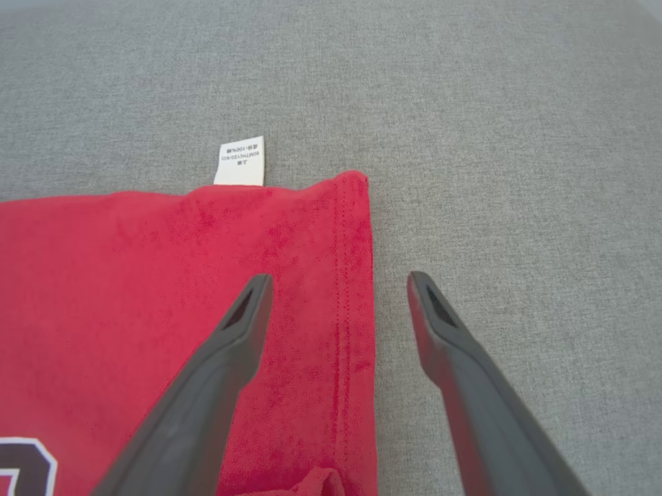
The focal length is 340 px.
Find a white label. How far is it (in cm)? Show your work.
Position in the image: (241, 162)
Edges: (218, 160), (264, 160)
Apparent size = 264 - 218 = 46 px
Physical size: about 2.6 cm
Depth = focal length * physical size / apparent size = 340 * 2.6 / 46 = 19.2 cm
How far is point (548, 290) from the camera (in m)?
0.177
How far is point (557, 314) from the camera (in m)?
0.174
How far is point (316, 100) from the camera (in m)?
0.211
